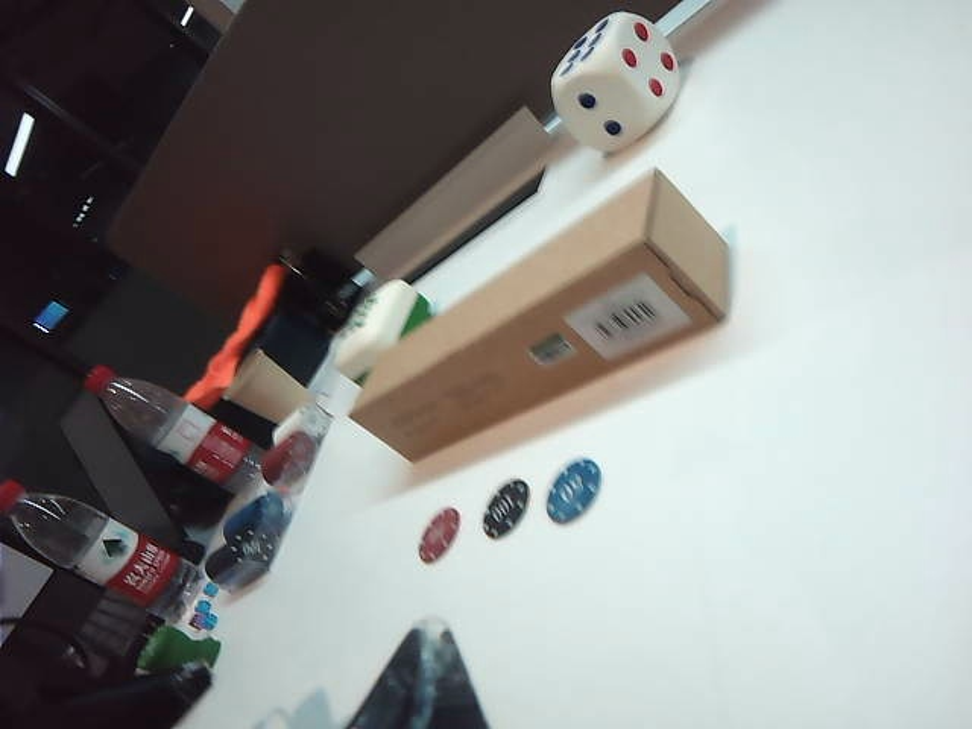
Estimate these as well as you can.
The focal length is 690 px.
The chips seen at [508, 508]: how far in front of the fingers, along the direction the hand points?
24.3 centimeters along the approach axis.
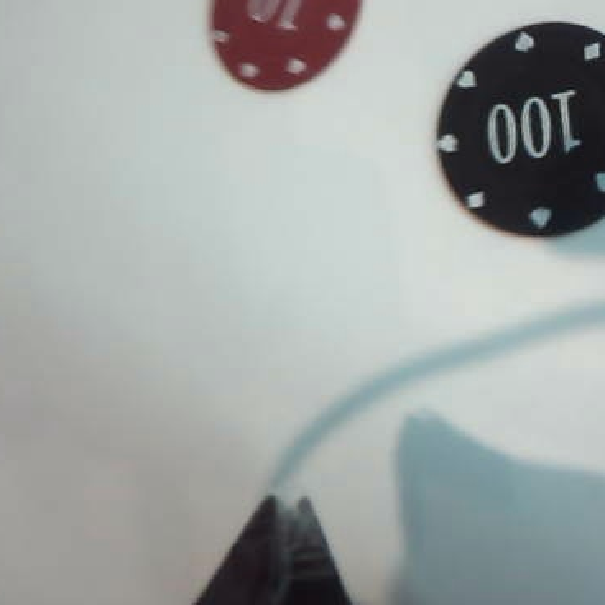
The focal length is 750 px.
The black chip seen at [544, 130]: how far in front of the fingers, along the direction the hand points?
6.0 centimeters along the approach axis.
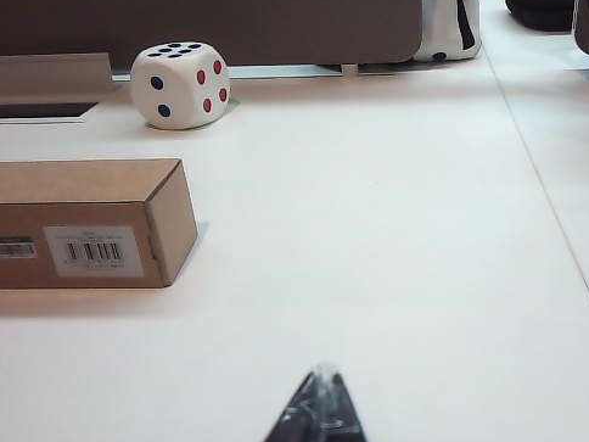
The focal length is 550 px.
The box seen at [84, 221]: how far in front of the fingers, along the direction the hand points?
21.6 centimeters along the approach axis.
